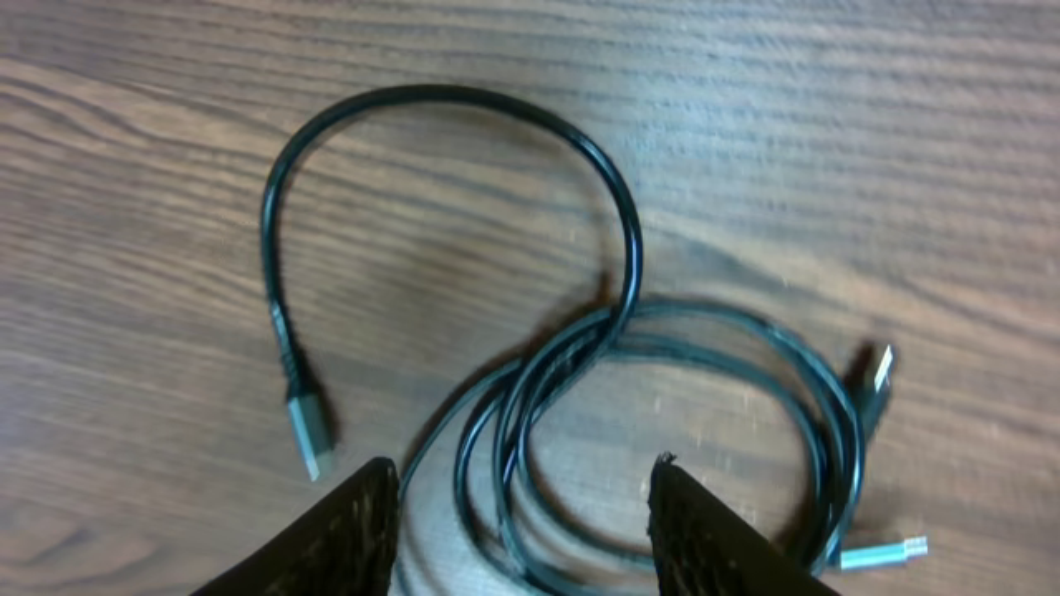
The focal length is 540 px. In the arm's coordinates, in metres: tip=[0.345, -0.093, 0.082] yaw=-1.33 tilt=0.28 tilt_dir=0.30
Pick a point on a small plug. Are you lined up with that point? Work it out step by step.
Small plug: at (303, 403)
Going straight down, the gripper lands at: (533, 357)
Offset right in the picture ≈ -0.077 m
Offset up in the picture ≈ -0.017 m
Picture right, in the arm's axes = (cos(yaw), sin(yaw)) = (cos(-1.33), sin(-1.33)) = (0.238, -0.971)
Picture up, in the arm's axes = (-sin(yaw), cos(yaw)) = (0.971, 0.238)
Move = offset right × picture right + offset up × picture up = -0.077 × (0.238, -0.971) + (-0.017) × (0.971, 0.238) = (-0.035, 0.071) m
Target = tip + move = (0.345, -0.093) + (-0.035, 0.071) = (0.310, -0.022) m
Length of the move = √((-0.035)² + 0.071²) = 0.079 m
Lined up (within 0.02 m)? 0.079 ≥ 0.02, so no
